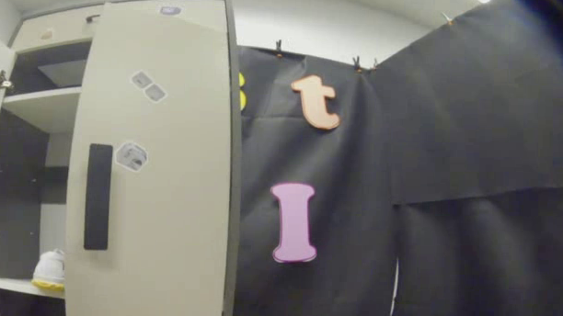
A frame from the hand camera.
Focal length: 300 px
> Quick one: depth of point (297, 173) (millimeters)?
1101 millimeters
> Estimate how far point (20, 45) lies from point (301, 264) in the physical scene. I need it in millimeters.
1142 millimeters
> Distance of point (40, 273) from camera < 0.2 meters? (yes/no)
no
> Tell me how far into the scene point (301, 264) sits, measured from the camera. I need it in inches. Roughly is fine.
39 inches
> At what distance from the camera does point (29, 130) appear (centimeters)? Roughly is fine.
55 centimeters
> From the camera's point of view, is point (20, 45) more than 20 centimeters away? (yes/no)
yes
